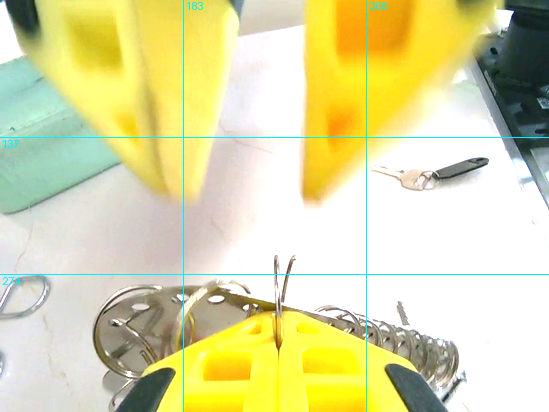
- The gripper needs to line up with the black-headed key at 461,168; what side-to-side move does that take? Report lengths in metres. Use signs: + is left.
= -0.158
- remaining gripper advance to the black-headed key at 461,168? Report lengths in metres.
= 0.205
